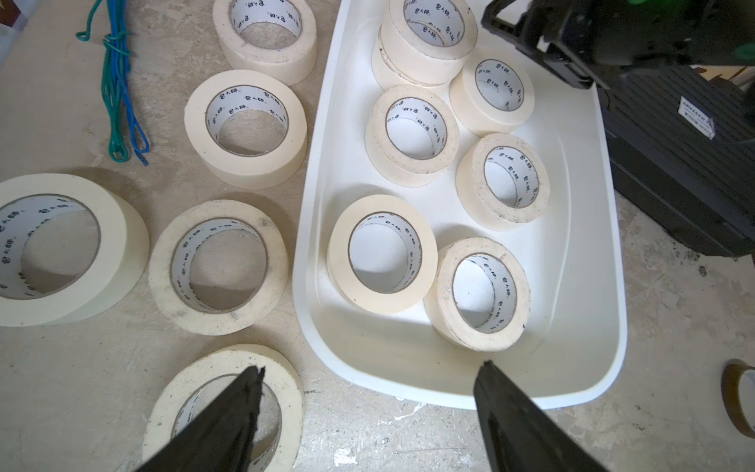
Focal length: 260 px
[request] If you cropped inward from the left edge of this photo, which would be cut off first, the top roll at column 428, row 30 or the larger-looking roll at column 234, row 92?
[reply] the larger-looking roll
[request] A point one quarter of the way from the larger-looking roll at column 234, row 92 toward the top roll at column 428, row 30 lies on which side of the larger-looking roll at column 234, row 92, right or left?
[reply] right
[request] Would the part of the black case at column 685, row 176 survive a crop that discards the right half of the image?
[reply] no
